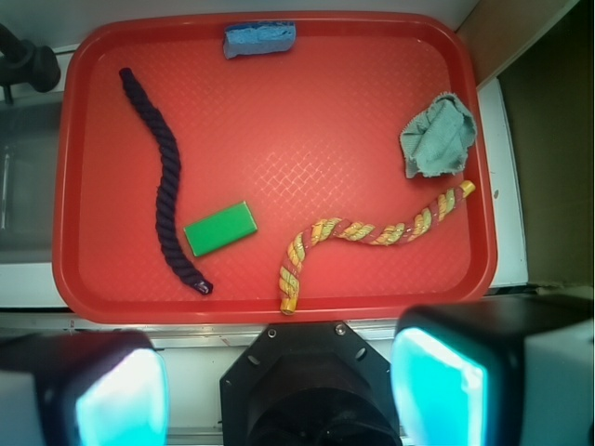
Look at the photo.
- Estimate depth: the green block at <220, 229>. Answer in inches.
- Approximately 10.6 inches.
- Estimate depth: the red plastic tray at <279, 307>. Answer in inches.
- Approximately 10.3 inches.
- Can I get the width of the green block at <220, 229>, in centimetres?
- I'd put it at 2.9 centimetres.
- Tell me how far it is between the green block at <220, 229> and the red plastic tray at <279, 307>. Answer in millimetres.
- Estimated: 84 millimetres.
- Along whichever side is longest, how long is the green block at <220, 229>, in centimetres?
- Looks like 6.1 centimetres.
